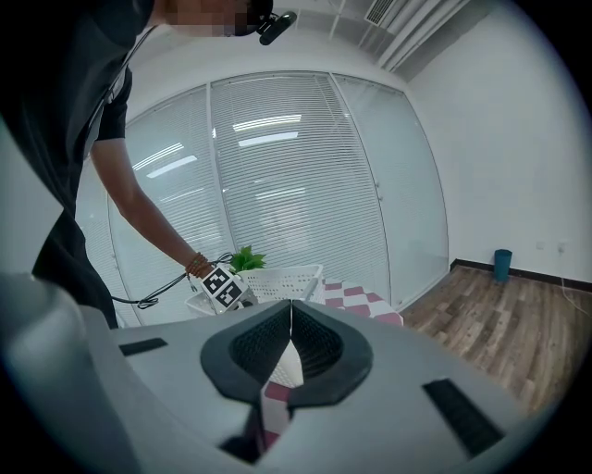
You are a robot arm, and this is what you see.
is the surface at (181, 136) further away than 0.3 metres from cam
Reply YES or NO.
YES
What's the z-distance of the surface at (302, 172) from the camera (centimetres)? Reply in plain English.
The range from the camera to the surface at (302, 172) is 89.0 centimetres.
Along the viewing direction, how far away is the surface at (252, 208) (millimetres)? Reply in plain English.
Looking through the camera, the surface at (252, 208) is about 850 millimetres away.
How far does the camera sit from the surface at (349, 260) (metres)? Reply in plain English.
The surface at (349, 260) sits 0.968 metres from the camera.
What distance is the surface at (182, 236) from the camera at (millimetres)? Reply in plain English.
The surface at (182, 236) has a depth from the camera of 778 millimetres.
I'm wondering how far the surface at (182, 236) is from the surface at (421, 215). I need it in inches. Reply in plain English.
As the crow flies, the surface at (421, 215) to the surface at (182, 236) is 79.1 inches.
